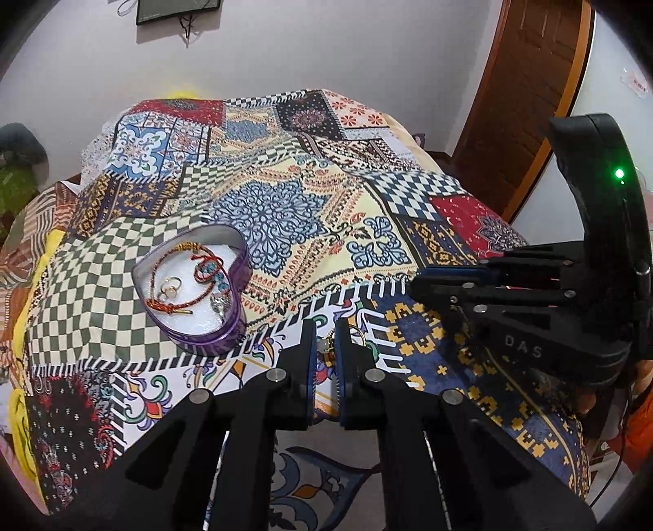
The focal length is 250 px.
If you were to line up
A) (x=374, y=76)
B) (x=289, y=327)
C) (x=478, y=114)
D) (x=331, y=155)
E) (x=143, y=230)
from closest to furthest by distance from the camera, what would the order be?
(x=289, y=327) < (x=143, y=230) < (x=331, y=155) < (x=374, y=76) < (x=478, y=114)

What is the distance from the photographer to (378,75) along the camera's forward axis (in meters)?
1.20

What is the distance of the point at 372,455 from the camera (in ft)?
0.31

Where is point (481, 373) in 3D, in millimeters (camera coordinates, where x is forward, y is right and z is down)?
(125, 97, 69)

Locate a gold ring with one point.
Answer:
(169,286)

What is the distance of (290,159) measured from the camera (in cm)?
31.5

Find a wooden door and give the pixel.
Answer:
(527, 94)

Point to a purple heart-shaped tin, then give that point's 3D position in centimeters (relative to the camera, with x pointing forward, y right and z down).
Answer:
[229,331], at (14.9, -6.3, 4.4)

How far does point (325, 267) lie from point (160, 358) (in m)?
0.14

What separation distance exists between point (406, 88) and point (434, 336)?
1.76 metres

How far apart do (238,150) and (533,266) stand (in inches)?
19.01

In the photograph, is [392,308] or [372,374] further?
[392,308]

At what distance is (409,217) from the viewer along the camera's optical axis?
0.786ft

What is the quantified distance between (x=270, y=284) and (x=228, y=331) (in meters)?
0.06

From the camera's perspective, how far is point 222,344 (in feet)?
0.51

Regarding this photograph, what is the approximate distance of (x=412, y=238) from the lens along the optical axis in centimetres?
21.5

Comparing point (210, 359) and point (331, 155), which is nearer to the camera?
point (210, 359)

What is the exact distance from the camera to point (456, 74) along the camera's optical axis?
130.6 centimetres

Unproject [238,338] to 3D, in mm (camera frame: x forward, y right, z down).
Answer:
(164, -63, 53)

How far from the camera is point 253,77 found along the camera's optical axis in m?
0.98
